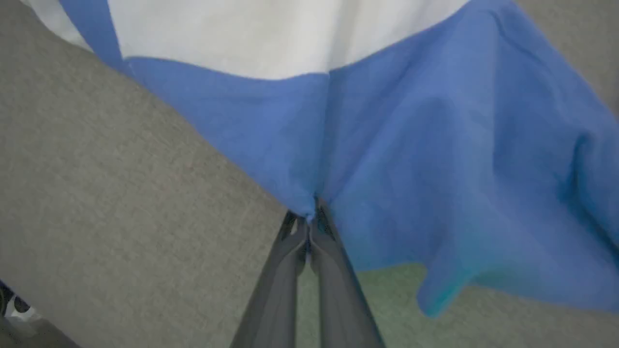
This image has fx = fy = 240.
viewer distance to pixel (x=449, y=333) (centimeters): 10.3
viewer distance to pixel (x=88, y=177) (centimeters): 9.7
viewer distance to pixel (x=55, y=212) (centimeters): 9.5
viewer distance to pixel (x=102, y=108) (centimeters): 10.0
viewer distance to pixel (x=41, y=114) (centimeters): 9.8
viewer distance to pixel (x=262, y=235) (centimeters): 10.0
